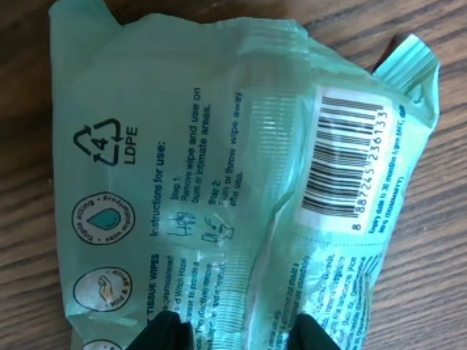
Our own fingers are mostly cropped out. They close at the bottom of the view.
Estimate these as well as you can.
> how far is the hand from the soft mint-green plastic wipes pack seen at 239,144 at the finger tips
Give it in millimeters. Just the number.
43
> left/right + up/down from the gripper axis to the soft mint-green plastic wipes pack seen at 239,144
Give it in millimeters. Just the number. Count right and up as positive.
[1, 43]
